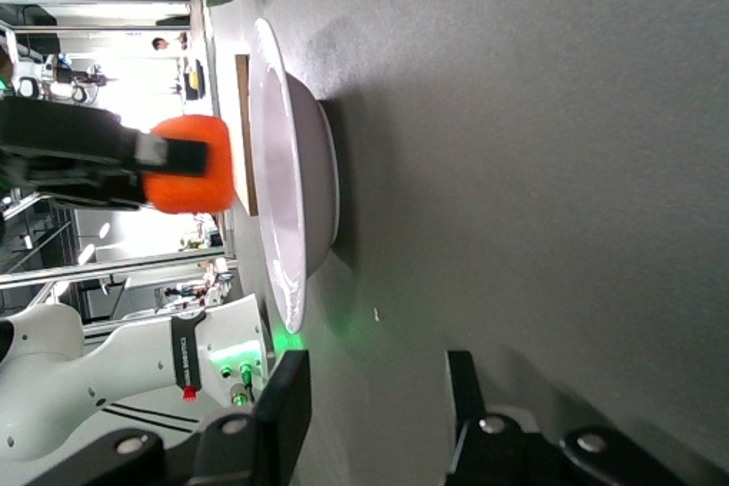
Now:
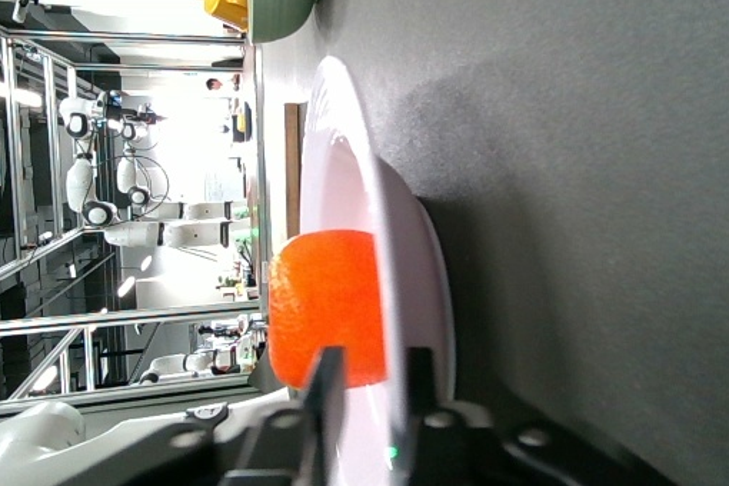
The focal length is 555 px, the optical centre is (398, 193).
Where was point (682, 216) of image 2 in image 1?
[387, 73]
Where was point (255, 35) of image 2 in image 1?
[208, 0]
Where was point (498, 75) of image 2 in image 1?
[343, 23]
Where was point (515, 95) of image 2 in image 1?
[348, 33]
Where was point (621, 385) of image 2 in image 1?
[381, 148]
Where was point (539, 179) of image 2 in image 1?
[357, 71]
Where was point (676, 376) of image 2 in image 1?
[390, 134]
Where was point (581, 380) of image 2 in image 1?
[373, 155]
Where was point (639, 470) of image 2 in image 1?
on the gripper
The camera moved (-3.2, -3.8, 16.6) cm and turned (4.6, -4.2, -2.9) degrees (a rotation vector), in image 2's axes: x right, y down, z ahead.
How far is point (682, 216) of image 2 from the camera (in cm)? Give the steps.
Same point in image 1: (387, 73)
Lens distortion: small
Corrected for the turn = (387, 73) rotated by (-4.6, 4.2, 2.9) degrees = (432, 119)
Disparity in x = 432 - 682 = -250 px
Pixels from centre = 432 - 398 = 34 px
Depth = (focal length · move right - pixels from centre · move ahead) / disparity = (555 · (-3.2) - 34 · 16.6) / (-250) = (-1776 - 564.4) / (-250) = -2340.4 / (-250) = 9.4 cm
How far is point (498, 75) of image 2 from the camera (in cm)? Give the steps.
Same point in image 1: (343, 23)
Lens distortion: small
Corrected for the turn = (343, 23) rotated by (-4.6, 4.2, 2.9) degrees = (392, 70)
Disparity in x = 392 - 498 = -106 px
Pixels from centre = 392 - 398 = -6 px
Depth = (focal length · move right - pixels from centre · move ahead) / disparity = (555 · (-3.2) - (-6) · 16.6) / (-106) = (-1776 - (-99.6)) / (-106) = -1676.4 / (-106) = 15.8 cm
